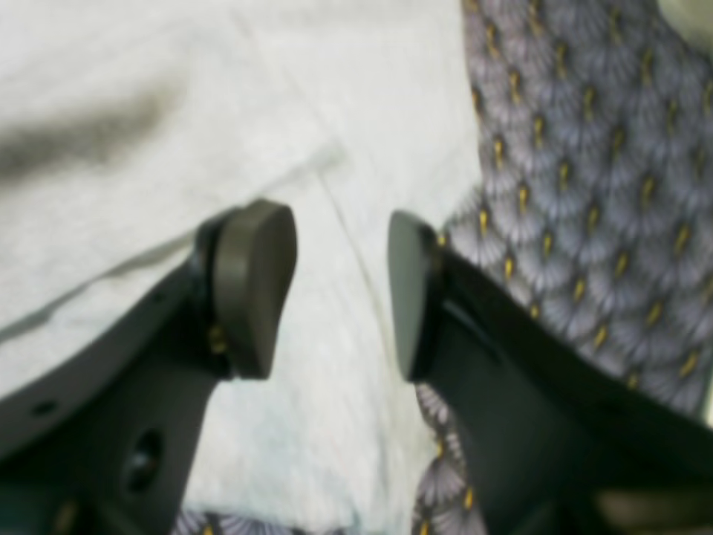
Let me know whether the spot at pixel 224,241 is farther from the camera than 4.6 cm.
a. Yes
b. No

a

distance from camera to the spot at pixel 288,357?
a. 10.0 cm
b. 18.2 cm

b

what is distance of the spot at pixel 289,303 to the camera
a. 9.5 cm
b. 18.4 cm

b

